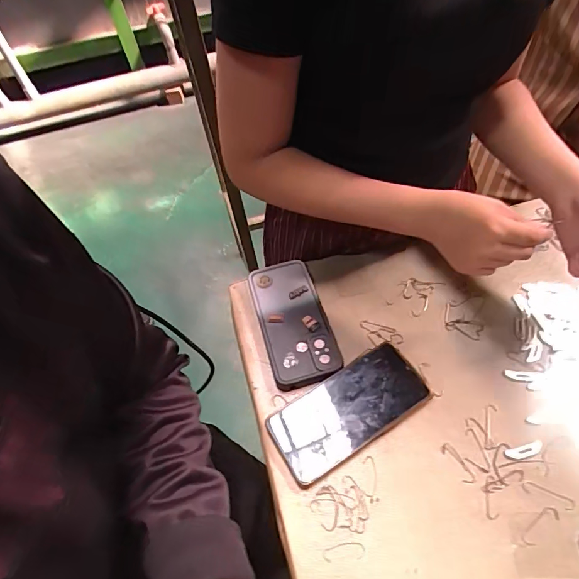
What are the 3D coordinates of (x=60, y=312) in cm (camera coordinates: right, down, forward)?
(-11.2, 1.1, 19.8)

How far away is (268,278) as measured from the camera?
51.4 cm

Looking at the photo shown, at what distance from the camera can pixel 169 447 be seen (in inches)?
11.75

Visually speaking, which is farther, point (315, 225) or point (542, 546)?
point (315, 225)

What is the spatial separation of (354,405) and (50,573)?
280 mm

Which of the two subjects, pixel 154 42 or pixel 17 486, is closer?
pixel 17 486

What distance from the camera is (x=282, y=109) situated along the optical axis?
0.38m

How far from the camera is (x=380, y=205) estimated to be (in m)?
0.40

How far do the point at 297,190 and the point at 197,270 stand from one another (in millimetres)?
1276

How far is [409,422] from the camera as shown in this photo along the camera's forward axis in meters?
0.41

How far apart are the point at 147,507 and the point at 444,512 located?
26.1 centimetres

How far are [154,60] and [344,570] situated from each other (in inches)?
95.02

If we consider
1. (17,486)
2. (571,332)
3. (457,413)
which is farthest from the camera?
(571,332)

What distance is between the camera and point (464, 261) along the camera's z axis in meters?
0.37

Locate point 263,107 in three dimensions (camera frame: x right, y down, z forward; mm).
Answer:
(-25, -176, 379)

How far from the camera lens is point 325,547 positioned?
353mm

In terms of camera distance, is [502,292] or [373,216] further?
[502,292]

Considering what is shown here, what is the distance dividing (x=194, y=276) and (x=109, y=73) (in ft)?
4.57

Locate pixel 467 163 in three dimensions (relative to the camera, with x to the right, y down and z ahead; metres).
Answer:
(0.223, -0.157, 0.484)

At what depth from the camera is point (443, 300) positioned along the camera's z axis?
19.52 inches

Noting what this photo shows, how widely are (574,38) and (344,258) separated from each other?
1.891 feet

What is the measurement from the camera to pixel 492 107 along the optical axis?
52.0 centimetres

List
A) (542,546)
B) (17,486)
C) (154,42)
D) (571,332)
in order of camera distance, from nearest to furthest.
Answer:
(17,486) < (542,546) < (571,332) < (154,42)
